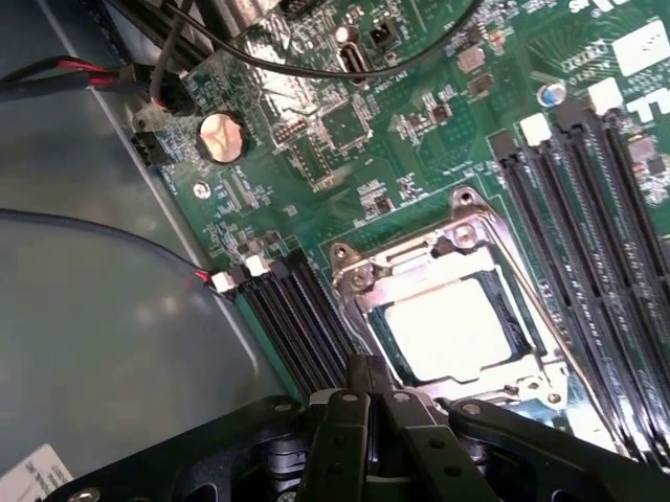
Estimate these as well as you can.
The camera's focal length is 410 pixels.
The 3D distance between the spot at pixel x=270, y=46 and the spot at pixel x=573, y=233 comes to 136 millimeters.
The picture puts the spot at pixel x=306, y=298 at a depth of 192 millimeters.
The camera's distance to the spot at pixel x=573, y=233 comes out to 150 millimeters.
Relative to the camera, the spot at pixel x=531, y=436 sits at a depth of 91 millimeters.
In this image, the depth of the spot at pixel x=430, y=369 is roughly 180 millimeters.
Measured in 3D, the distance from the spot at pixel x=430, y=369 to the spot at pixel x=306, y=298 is 64 millimeters.
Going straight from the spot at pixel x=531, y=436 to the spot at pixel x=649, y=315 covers 97 millimeters.
